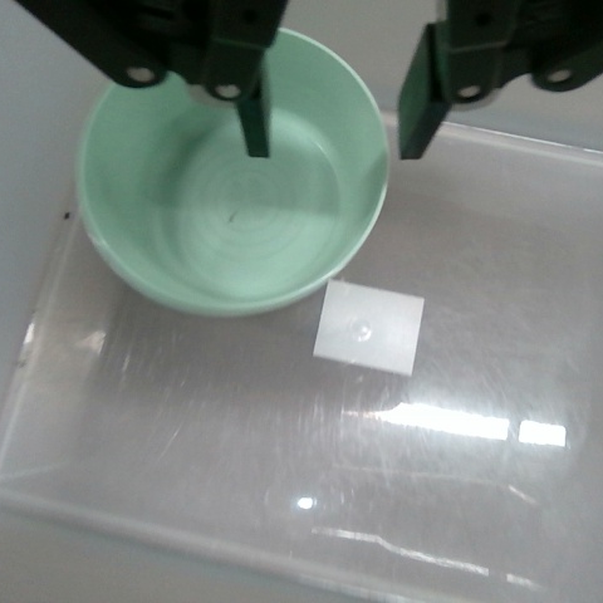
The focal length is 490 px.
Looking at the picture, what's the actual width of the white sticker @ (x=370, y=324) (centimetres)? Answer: 4.6 centimeters
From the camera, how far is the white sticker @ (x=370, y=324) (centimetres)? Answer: 22.5 centimeters
